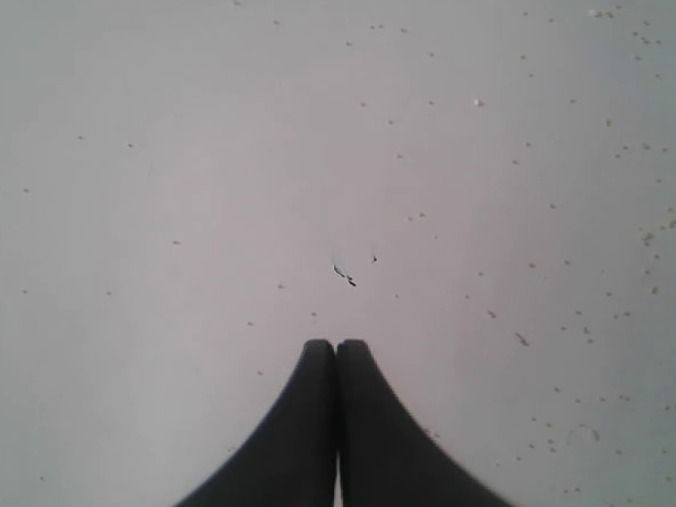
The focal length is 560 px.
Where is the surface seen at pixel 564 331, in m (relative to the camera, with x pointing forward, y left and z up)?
(0.268, -0.107, -0.036)

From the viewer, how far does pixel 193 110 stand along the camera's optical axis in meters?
0.274

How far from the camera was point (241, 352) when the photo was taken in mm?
275

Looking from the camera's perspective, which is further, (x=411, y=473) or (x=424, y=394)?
(x=424, y=394)

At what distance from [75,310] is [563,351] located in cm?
23.8

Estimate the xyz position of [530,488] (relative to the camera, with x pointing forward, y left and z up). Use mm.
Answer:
(270, -90, -110)

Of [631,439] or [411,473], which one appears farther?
[631,439]

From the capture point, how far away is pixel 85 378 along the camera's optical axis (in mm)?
279

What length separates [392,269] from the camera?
271 mm

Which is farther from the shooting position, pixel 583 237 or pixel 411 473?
pixel 583 237

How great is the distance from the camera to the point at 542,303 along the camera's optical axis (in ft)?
0.881

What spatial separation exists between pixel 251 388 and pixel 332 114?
0.459 feet

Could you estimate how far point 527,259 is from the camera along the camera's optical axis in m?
0.268

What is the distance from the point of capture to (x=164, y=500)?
278 millimetres

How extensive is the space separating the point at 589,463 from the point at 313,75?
0.226 m

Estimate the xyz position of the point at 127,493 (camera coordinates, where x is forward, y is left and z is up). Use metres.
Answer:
(0.279, 0.104, -0.118)

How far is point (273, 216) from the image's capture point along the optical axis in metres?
0.273

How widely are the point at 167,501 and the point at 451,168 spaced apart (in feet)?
0.702

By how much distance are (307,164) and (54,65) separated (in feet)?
0.450

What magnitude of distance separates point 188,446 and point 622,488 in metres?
0.206

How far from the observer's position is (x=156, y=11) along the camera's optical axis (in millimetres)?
274
